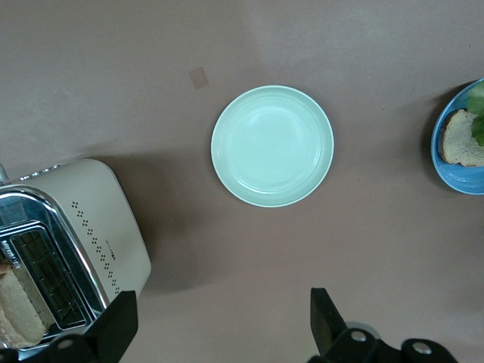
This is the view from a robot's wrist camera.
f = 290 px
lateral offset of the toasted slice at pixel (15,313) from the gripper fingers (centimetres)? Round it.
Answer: left 25 cm
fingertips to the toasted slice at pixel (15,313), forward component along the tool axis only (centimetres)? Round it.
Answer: around 16 cm
